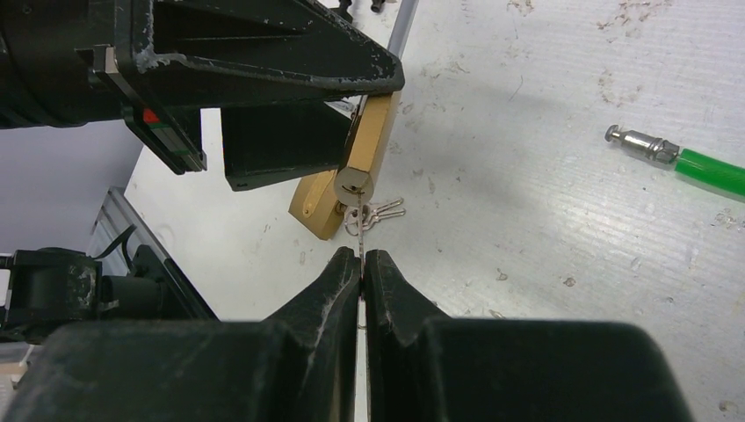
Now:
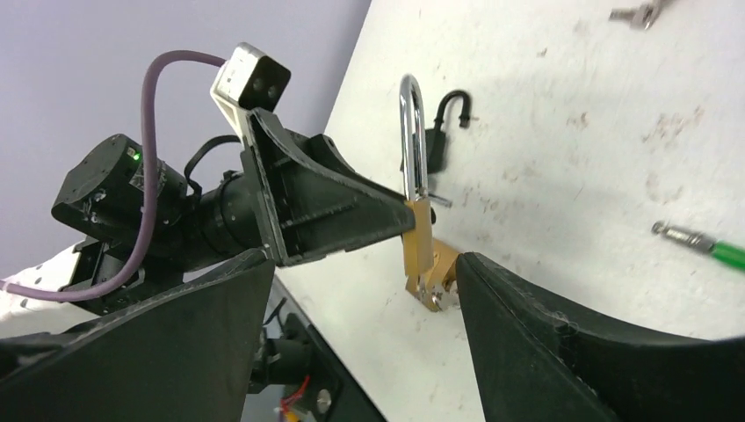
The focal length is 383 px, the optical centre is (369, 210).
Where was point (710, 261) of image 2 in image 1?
[668, 173]
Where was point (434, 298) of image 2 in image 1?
[325, 222]
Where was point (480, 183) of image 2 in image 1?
hidden
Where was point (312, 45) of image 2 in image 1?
out of view
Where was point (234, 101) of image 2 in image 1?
out of view
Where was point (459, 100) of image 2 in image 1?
out of view
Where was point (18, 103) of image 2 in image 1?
out of view
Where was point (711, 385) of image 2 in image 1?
on the gripper
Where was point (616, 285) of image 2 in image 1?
[551, 204]
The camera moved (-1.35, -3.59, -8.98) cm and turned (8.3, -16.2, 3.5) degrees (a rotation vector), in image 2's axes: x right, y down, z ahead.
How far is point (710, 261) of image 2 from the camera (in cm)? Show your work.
Match in image 1: (668, 173)
Lens distortion: small
Without the rotation = (668, 173) rotated by (-8.3, 16.2, -3.5) degrees = (893, 198)
Disparity in x = 893 - 710 = 183 px
Pixels from centre = 893 - 369 = 524 px
Depth = (focal length · move right - pixels from centre · move ahead) / disparity = (383 · (-1.35) - 524 · (-8.98)) / 183 = (-517.05 - (-4705.52)) / 183 = 4188.47 / 183 = 22.9 cm
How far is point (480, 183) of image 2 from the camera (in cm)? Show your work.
Match in image 1: hidden, so can't triangulate
Depth by eye ≈ 39.9 cm
